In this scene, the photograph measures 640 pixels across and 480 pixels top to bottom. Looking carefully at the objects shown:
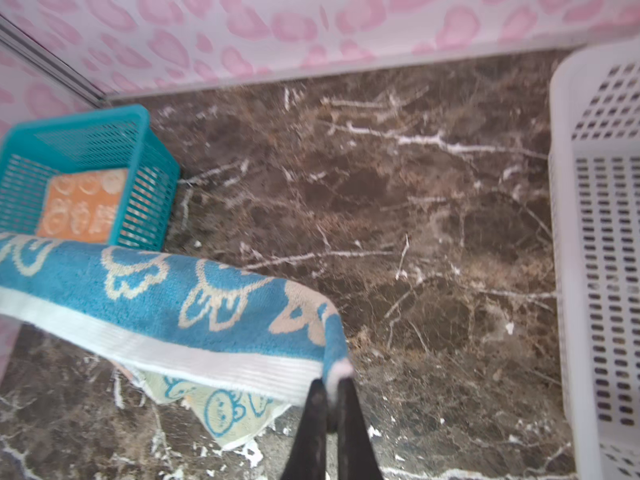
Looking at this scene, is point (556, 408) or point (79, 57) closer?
point (556, 408)

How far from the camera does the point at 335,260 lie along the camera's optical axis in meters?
0.366

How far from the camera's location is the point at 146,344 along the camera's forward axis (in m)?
0.128

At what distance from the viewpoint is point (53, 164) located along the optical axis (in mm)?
555

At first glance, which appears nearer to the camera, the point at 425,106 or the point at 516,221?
the point at 516,221

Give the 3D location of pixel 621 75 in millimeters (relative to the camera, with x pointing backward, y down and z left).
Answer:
(-231, -139, -271)

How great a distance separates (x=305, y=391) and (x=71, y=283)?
14.0 centimetres

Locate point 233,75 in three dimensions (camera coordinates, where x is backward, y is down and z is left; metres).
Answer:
(-0.518, -0.292, 0.162)

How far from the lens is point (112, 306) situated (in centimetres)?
14.0

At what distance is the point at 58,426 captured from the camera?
448mm

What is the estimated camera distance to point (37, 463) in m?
0.444

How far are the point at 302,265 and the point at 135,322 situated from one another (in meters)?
0.254

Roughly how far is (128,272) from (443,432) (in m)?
0.323

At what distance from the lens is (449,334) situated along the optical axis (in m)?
0.302

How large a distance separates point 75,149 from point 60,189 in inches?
2.99

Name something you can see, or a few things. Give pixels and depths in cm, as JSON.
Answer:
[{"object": "folded orange towel", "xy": [80, 203], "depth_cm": 50.6}, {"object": "white perforated basket", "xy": [632, 249], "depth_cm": 26.1}]

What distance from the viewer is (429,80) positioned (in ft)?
1.266

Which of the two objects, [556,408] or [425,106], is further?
[425,106]
